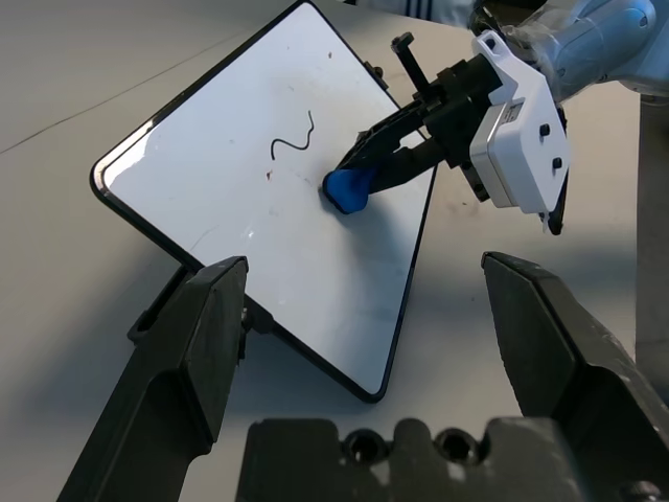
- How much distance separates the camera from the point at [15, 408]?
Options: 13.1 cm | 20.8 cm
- 20.8 cm
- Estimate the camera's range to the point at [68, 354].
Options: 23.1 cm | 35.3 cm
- 23.1 cm
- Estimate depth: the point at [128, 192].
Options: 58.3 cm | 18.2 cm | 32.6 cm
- 18.2 cm
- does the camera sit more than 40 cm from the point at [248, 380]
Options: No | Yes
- No
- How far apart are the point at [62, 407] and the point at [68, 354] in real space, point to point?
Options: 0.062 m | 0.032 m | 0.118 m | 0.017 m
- 0.032 m
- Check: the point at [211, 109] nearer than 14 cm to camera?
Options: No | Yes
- No
